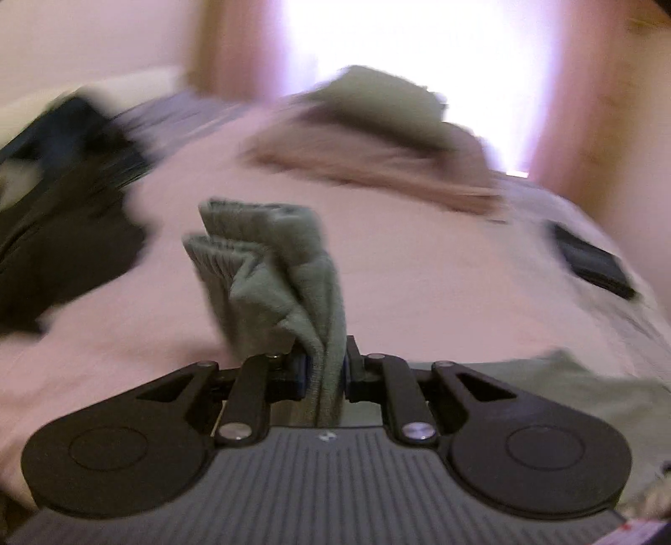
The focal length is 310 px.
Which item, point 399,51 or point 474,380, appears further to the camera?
point 399,51

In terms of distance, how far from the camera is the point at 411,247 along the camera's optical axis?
55.9 centimetres

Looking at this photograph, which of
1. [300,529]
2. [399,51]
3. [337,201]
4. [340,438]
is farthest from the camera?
[399,51]

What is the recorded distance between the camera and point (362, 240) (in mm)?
546

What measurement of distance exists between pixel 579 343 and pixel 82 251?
0.801 metres

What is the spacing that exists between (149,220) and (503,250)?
2.391ft

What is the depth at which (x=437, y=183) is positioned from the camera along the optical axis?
69.9cm

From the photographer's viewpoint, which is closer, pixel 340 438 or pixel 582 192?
pixel 340 438

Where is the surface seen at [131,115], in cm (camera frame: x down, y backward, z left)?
(-55.8, -77.6, 67.7)

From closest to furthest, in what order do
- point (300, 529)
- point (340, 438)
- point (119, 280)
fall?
point (300, 529) < point (340, 438) < point (119, 280)

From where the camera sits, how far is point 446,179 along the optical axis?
2.302 ft

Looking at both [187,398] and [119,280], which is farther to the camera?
[119,280]

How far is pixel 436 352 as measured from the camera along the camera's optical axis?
1.200 ft

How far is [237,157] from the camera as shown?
74.9 cm

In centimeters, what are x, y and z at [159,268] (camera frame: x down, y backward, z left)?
(-1.9, -39.8, 24.8)

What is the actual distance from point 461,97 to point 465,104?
0.046m

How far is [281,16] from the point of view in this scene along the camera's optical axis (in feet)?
3.778

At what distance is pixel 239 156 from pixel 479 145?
2.201 feet

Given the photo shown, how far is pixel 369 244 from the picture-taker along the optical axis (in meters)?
0.540

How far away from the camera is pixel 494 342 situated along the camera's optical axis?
395 mm

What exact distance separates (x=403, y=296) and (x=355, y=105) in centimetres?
47.8

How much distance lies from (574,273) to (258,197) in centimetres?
78.1

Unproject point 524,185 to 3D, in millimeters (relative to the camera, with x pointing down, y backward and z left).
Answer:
(-434, -1174, -865)
